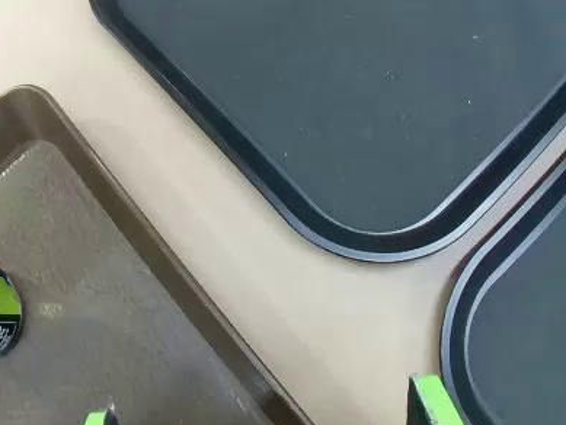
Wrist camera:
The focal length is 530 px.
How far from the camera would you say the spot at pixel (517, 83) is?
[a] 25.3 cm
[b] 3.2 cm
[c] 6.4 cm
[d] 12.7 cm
[a]
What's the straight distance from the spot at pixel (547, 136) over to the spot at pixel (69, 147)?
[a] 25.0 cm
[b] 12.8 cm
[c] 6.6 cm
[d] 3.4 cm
[a]
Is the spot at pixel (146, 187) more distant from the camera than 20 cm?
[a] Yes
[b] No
[a]
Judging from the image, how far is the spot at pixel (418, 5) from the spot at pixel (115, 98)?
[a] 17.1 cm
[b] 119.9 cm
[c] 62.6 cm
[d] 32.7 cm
[a]
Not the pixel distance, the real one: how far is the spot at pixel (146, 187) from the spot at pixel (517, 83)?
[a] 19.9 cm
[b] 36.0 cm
[a]
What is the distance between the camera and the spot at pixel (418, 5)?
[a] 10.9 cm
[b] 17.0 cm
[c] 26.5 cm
[c]
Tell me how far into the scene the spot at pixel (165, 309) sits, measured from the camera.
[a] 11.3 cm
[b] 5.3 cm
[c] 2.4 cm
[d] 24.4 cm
[d]
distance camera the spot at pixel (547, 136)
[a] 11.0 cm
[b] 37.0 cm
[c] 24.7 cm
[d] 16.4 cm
[c]
